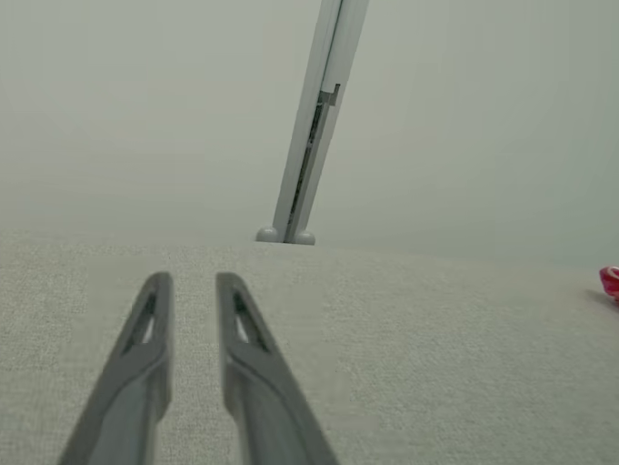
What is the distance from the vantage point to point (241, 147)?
745mm

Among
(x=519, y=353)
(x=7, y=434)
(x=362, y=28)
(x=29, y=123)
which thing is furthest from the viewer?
(x=362, y=28)

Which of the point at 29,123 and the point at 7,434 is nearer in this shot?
the point at 7,434

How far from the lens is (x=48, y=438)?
198 millimetres

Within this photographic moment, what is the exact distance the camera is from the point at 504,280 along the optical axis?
0.515 metres

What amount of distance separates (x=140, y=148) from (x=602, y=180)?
85.5 centimetres

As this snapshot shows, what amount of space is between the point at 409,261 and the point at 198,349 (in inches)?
11.23

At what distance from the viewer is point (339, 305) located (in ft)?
1.223

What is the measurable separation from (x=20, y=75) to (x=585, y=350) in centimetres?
73.4

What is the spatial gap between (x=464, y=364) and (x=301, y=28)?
54.4 cm

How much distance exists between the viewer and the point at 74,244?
374mm

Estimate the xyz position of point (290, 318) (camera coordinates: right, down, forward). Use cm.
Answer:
(-1.5, 6.4, 33.6)

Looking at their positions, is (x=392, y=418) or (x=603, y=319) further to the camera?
(x=603, y=319)

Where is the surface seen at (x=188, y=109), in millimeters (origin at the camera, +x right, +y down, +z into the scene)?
(-189, -195, 687)

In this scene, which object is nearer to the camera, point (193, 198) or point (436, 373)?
point (436, 373)

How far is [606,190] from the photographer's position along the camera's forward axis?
980mm

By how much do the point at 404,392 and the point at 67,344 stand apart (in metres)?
0.211

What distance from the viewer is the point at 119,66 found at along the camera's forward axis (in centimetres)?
62.2

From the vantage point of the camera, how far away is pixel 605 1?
79.3 centimetres

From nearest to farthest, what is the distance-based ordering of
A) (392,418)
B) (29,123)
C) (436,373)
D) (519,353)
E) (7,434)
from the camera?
(7,434) < (392,418) < (436,373) < (519,353) < (29,123)

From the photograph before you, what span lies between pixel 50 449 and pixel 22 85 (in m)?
0.593

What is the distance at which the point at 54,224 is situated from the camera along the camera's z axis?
695 millimetres

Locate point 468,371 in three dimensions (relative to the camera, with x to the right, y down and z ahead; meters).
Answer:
(0.105, 0.095, 0.336)
